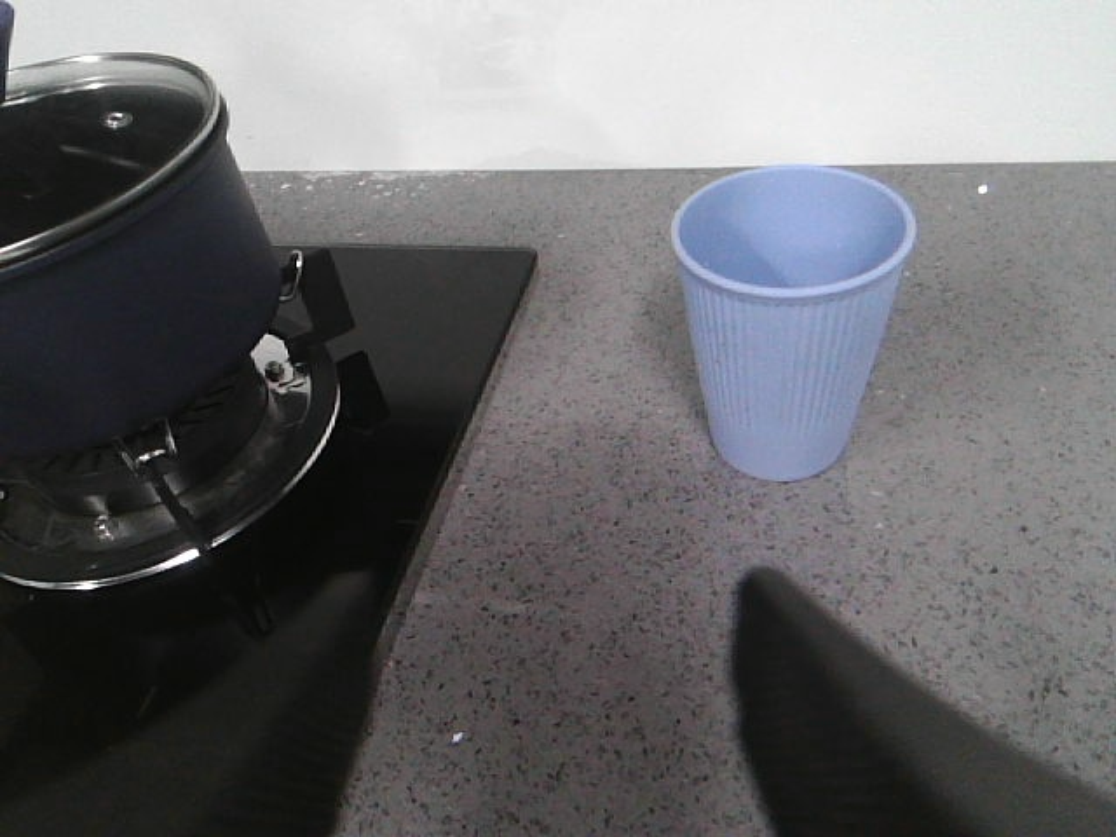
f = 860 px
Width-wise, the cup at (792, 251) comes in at seven centimetres.
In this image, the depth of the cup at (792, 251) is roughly thirty-four centimetres.
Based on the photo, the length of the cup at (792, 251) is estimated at twelve centimetres.
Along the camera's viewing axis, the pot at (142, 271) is thirty centimetres out.
